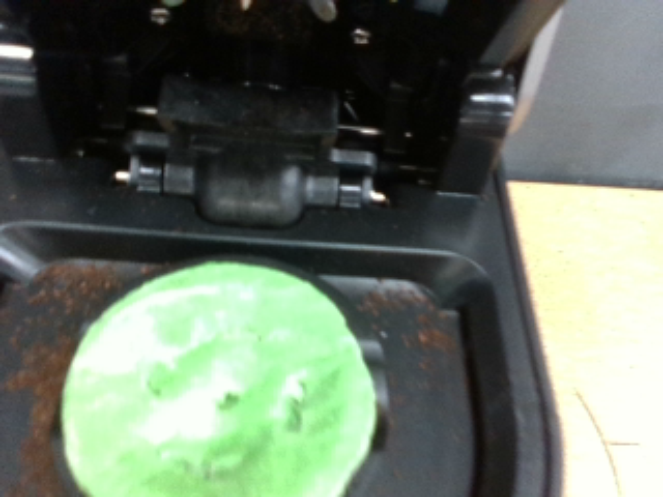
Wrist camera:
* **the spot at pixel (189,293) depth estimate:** 4.8 inches
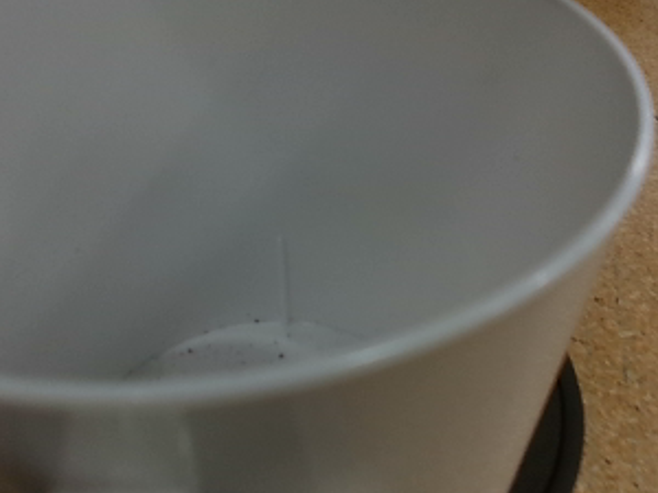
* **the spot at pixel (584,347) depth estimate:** 8.4 inches
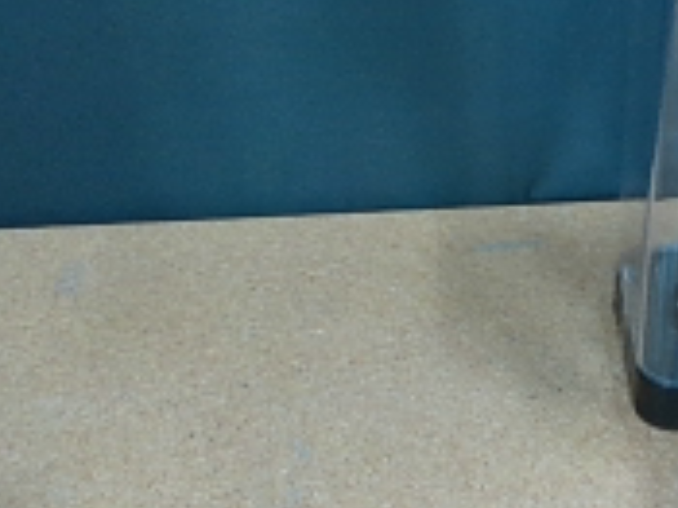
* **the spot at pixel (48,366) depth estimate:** 26.5 inches
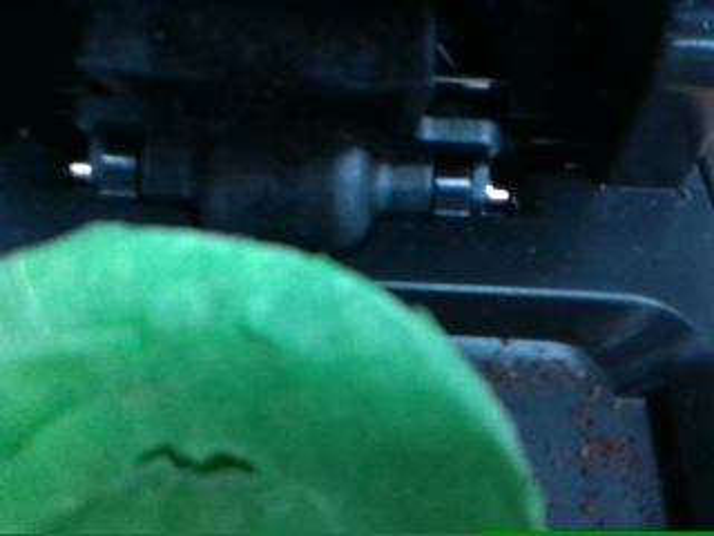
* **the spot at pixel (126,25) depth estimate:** 2.4 inches
